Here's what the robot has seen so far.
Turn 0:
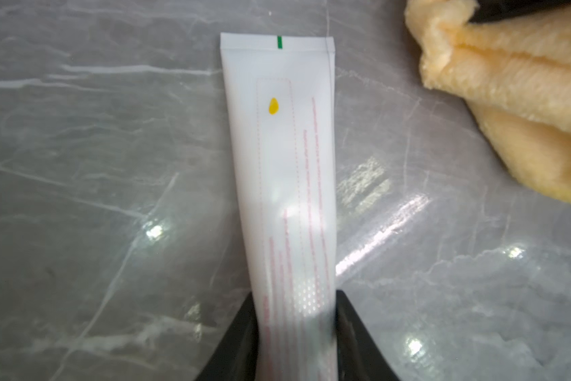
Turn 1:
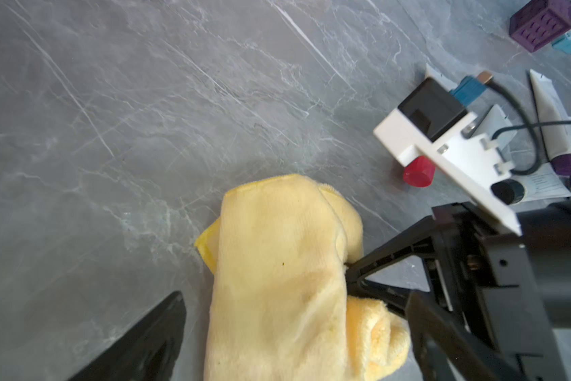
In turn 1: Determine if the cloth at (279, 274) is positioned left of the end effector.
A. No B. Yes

B

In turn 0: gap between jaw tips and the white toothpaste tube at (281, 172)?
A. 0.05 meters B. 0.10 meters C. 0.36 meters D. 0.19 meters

A

